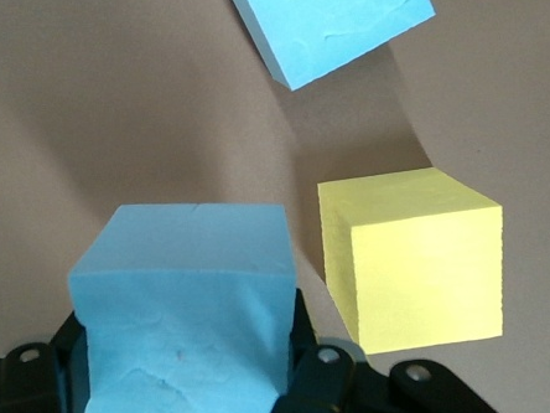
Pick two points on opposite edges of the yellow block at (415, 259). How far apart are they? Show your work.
Actual span ≈ 8.1 cm
Opposite edges: (403, 172), (427, 344)
Span in the image = sqrt((427 - 403)^2 + (344 - 172)^2) = 174 px
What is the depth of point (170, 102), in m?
0.24
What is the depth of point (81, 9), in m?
0.23
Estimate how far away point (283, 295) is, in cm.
12.6
